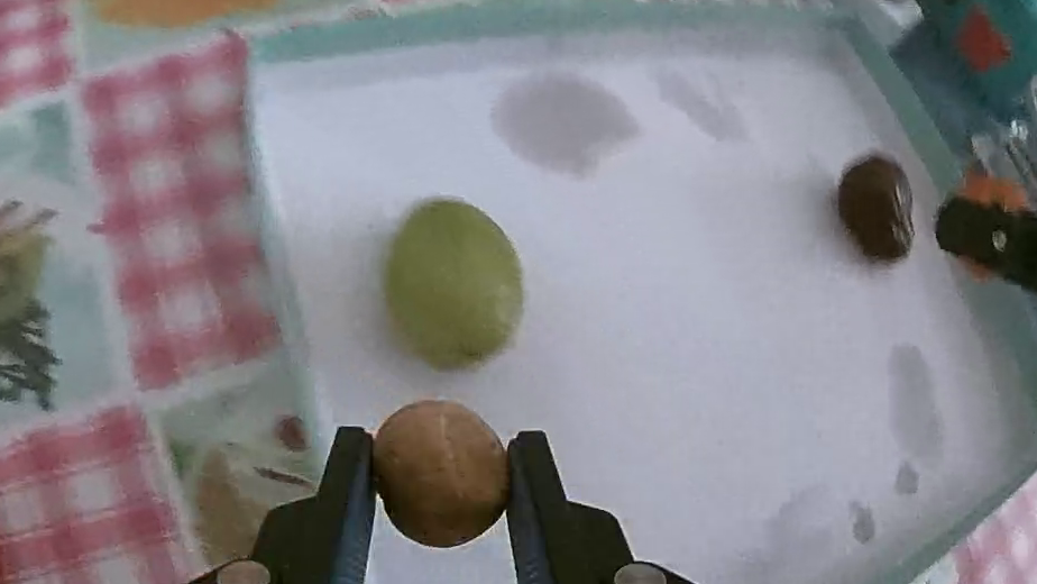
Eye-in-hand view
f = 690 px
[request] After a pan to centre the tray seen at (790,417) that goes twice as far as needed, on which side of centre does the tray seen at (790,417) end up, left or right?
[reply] left
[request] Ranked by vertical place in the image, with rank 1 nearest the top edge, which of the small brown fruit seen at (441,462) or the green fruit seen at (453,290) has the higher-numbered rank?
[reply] the small brown fruit
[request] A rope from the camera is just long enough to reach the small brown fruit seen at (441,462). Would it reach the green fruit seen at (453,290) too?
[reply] no
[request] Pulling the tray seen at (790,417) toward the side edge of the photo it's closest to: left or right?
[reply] right
